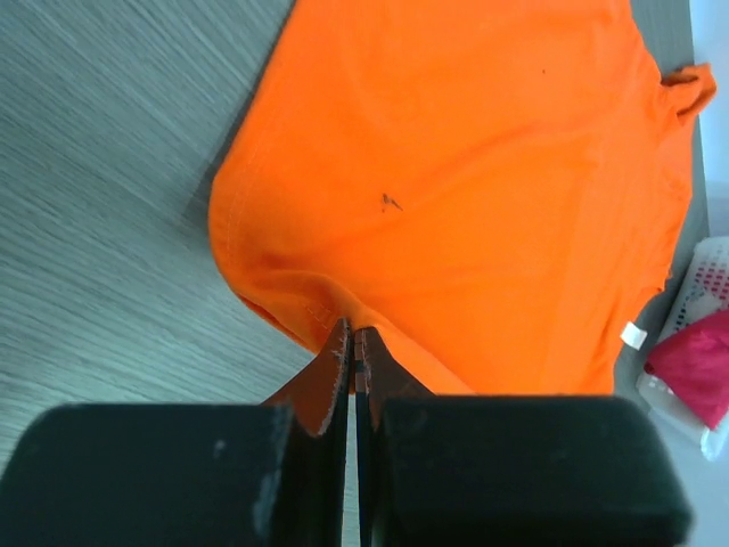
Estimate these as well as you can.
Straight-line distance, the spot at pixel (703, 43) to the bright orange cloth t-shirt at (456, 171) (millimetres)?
Approximately 437 mm.
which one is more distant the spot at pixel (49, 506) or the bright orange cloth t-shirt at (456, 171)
The bright orange cloth t-shirt at (456, 171).
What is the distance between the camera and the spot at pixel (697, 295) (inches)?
Approximately 26.5 in.
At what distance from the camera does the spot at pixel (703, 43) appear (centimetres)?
Approximately 50.6 cm.
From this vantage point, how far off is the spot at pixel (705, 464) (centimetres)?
Approximately 76.4 cm.
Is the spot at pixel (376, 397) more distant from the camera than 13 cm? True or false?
False.
